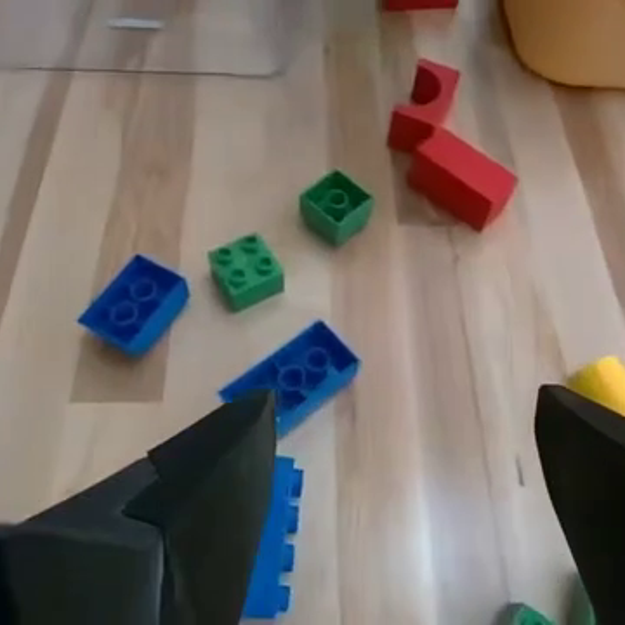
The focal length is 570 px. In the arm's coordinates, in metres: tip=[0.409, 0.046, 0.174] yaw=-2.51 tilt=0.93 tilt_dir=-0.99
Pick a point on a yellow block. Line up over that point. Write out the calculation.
Yellow block: pixel (610, 386)
Spot straight below the gripper: (347, 560)
Gap right in the picture: about 0.130 m
Gap up in the picture: about 0.078 m
Picture right, in the arm's axes = (cos(yaw), sin(yaw)) = (cos(-2.51), sin(-2.51)) = (-0.807, -0.590)
Picture up, in the arm's axes = (-sin(yaw), cos(yaw)) = (0.590, -0.807)
Move = gap right * picture right + gap up * picture up = 0.130 * (-0.807, -0.590) + 0.078 * (0.590, -0.807) = (-0.059, -0.140) m
New position = tip + move = (0.409, 0.046) + (-0.059, -0.140) = (0.350, -0.094) m
Length of the move = sqrt((-0.059)^2 + (-0.140)^2) = 0.152 m
Already lined up (within 0.02 m)? 0.152 >= 0.02, so no
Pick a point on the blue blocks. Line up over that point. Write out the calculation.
Blue blocks: pixel (294, 372)
Spot straight below the gripper: (347, 560)
Gap right in the picture: about -0.029 m
Gap up in the picture: about 0.083 m
Picture right, in the arm's axes = (cos(yaw), sin(yaw)) = (cos(-2.51), sin(-2.51)) = (-0.807, -0.590)
Picture up, in the arm's axes = (-sin(yaw), cos(yaw)) = (0.590, -0.807)
Move = gap right * picture right + gap up * picture up = -0.029 * (-0.807, -0.590) + 0.083 * (0.590, -0.807) = (0.072, -0.050) m
New position = tip + move = (0.409, 0.046) + (0.072, -0.050) = (0.481, -0.004) m
Length of the move = sqrt(0.072^2 + (-0.050)^2) = 0.088 m
Already lined up (within 0.02 m)? 0.088 >= 0.02, so no
